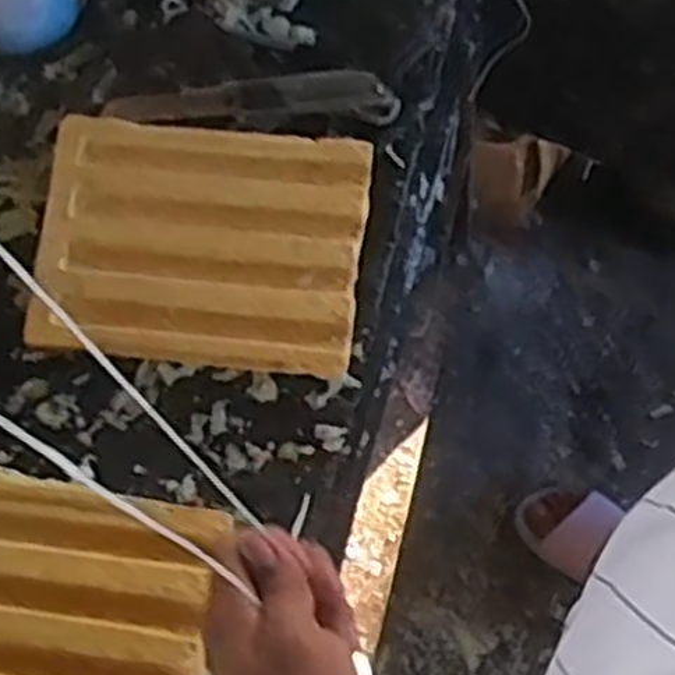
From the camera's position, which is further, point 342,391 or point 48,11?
point 48,11

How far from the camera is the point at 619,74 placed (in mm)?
1061

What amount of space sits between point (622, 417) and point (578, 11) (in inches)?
26.00

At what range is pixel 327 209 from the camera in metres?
0.720

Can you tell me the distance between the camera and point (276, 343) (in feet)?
2.271

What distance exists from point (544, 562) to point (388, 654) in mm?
253

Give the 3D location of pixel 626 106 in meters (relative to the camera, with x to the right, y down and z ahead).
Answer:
(0.308, -0.244, 1.097)

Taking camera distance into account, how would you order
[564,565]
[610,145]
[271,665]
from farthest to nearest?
[564,565] > [610,145] > [271,665]

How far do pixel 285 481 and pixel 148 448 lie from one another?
0.321ft

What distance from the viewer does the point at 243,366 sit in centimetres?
69.4

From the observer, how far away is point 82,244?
0.727m

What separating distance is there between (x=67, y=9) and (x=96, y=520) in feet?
1.264

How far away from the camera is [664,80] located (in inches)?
41.14

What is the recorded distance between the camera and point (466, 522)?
1.424m

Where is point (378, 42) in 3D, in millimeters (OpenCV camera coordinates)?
(31, -211, 767)

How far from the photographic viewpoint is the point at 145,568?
0.607 meters

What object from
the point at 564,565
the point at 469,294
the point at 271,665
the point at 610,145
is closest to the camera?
the point at 271,665

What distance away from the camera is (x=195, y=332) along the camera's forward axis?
70.3 centimetres

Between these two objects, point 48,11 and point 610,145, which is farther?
point 610,145

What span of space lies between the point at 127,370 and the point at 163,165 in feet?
0.477

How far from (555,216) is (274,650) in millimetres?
1227

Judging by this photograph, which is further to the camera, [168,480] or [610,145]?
[610,145]

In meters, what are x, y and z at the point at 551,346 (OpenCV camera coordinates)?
(0.319, 0.013, 1.518)
